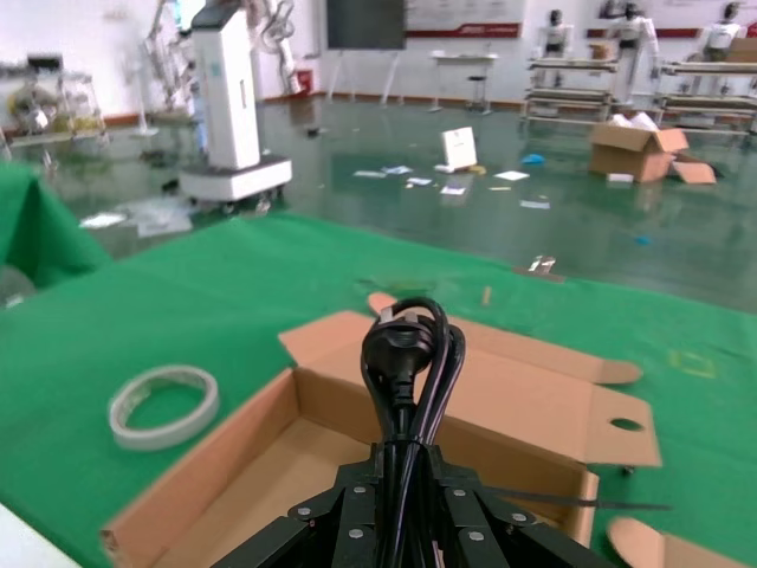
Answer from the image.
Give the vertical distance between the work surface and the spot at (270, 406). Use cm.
It's 3.2 cm up.
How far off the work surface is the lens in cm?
It's 28.8 cm up.
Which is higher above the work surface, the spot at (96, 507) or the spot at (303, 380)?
The spot at (303, 380) is higher.
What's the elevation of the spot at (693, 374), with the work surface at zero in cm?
Its height is 0.0 cm.
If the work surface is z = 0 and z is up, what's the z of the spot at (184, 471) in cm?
Its height is 4.0 cm.
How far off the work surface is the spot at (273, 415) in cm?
Its height is 2.3 cm.
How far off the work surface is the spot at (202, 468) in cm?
Its height is 3.1 cm.
